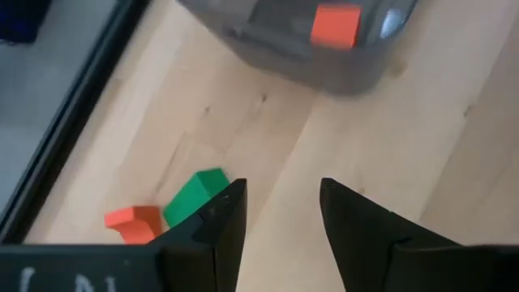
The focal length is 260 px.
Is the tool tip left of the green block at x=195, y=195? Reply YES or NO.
NO.

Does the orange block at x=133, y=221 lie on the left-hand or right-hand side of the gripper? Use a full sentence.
The orange block at x=133, y=221 is positioned to the gripper's left.

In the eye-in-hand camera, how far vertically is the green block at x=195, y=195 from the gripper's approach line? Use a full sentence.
To bring the jaws onto the green block at x=195, y=195 vertically in the wrist view, the gripper should travel 3.9 cm down.

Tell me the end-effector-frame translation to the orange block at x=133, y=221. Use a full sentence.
Using the gripper's own axes, the move from the fingertips to the orange block at x=133, y=221 is 10.3 cm left, 5.9 cm down and 6.3 cm forward.

